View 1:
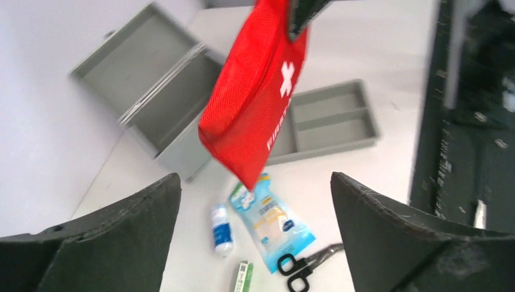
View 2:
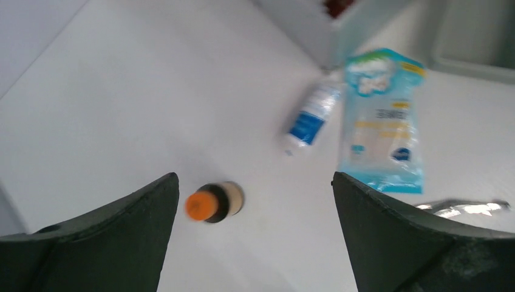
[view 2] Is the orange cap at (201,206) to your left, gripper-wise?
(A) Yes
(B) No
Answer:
(A) Yes
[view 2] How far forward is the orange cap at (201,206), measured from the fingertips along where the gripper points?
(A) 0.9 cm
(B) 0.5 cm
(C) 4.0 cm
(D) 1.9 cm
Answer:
(C) 4.0 cm
